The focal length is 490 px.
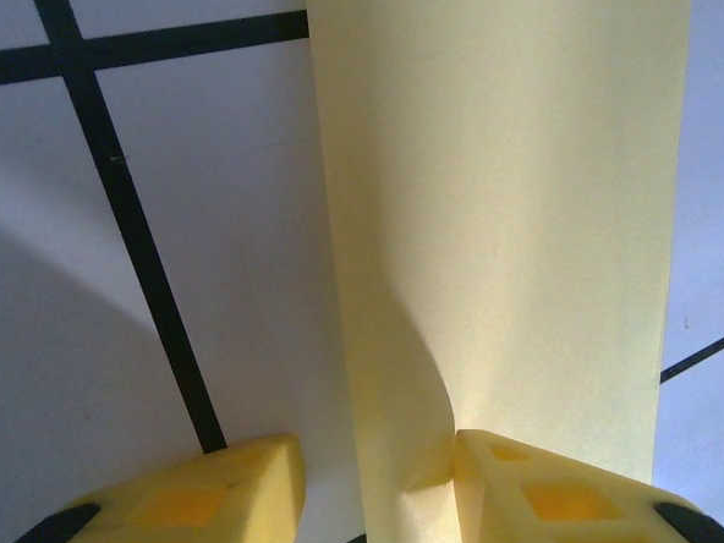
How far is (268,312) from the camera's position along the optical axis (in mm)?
83

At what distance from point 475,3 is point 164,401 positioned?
0.286 feet

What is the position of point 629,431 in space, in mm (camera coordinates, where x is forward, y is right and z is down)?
(133, 74, 44)

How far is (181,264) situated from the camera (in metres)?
0.076

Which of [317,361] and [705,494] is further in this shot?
[705,494]

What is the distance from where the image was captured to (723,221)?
12.9cm

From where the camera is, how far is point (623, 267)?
0.383 ft

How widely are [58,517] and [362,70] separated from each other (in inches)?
3.07

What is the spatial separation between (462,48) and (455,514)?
0.315 ft

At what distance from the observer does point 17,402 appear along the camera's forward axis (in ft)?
0.231

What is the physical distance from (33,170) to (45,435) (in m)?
0.040

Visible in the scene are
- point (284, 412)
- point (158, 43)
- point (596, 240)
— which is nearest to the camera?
point (158, 43)

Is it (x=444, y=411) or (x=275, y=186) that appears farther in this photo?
(x=444, y=411)

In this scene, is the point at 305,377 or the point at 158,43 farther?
the point at 305,377

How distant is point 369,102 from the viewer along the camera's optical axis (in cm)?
8.2

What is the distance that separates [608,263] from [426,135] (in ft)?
0.193

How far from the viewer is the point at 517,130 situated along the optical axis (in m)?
0.095

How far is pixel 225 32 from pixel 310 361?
55 mm

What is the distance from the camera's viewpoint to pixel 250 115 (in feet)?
0.245

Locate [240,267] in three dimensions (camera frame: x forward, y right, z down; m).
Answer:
(0.079, -0.020, -0.001)

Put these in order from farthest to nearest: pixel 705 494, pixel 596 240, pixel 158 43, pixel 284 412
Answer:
pixel 705 494, pixel 596 240, pixel 284 412, pixel 158 43

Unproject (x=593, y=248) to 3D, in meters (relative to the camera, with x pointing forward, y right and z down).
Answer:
(0.111, 0.054, -0.005)

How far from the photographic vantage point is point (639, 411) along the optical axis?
0.435 ft
